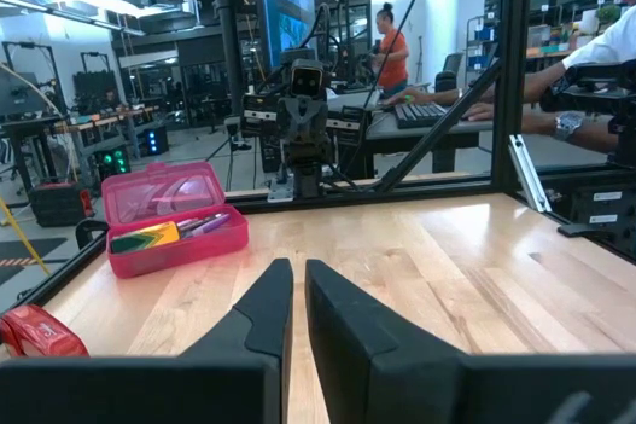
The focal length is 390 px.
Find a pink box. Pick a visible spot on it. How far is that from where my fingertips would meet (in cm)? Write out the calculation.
Where the fingertips would meet: pixel (300, 278), depth ≈ 11.0 cm
Pink box: pixel (165, 193), depth ≈ 72.5 cm
Ahead = object depth − fingertip depth = 72.5 − 11.0 = 61.5 cm
Right of the fingertips ≈ -19.1 cm
Down from the fingertips ≈ -4.9 cm
Total distance = √(ahead² + right² + down²) = √(61.5² + (-19.1)² + (-4.9)²) = 64.6 cm
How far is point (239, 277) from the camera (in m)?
0.524
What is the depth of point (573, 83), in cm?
87.9
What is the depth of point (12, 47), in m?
4.065
